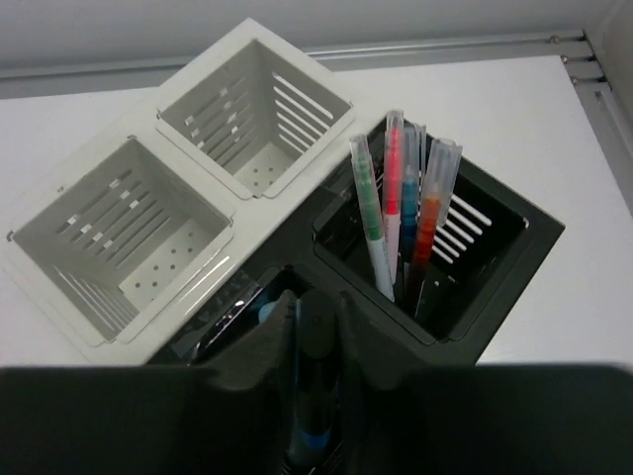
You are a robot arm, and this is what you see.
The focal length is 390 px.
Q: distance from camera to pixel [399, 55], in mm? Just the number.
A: 414
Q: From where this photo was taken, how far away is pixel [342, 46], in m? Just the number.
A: 0.422
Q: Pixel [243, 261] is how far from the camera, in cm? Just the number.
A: 17.8
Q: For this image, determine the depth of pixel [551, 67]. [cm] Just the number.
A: 39.7
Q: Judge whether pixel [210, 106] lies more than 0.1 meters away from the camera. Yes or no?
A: Yes.
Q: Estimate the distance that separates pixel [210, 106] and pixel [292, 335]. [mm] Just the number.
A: 178
